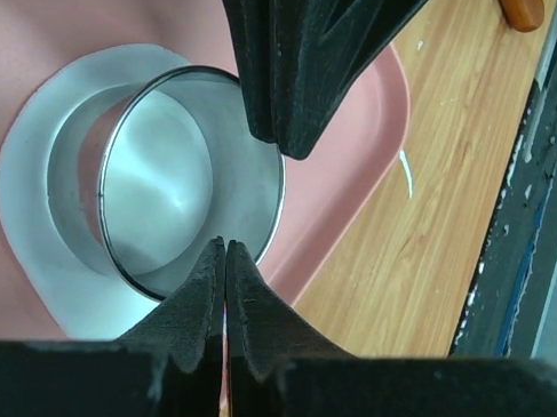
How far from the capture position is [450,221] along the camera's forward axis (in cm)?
32.6

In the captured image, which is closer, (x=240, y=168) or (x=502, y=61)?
(x=240, y=168)

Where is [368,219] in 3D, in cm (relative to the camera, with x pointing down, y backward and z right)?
(0.6, -26.9, 4.7)

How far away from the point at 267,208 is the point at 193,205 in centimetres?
3.0

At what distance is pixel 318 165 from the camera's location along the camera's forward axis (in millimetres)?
235

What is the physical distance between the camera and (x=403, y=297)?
0.976ft

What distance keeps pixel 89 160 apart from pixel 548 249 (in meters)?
0.409

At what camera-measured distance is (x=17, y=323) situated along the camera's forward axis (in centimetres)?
14.8

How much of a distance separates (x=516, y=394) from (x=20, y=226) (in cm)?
14.3

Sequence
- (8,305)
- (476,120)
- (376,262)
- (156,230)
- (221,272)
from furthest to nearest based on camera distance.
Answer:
(476,120), (376,262), (156,230), (8,305), (221,272)

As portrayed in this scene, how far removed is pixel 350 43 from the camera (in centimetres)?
13.9

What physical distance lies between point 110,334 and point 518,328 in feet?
1.139

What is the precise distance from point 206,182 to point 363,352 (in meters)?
0.147

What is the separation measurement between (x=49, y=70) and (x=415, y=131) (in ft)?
0.678

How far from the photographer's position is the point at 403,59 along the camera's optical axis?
275 mm

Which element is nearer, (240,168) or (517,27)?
(240,168)

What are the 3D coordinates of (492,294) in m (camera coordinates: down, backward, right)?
(0.062, -0.376, 0.154)

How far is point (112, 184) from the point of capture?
159 millimetres

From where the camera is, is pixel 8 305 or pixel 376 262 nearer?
pixel 8 305

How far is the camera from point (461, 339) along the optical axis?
35.2cm

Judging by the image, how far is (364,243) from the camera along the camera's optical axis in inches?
10.54

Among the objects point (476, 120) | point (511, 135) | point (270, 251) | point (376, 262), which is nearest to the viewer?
point (270, 251)

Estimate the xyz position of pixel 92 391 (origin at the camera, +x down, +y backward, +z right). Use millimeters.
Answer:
(12, -32, -12)
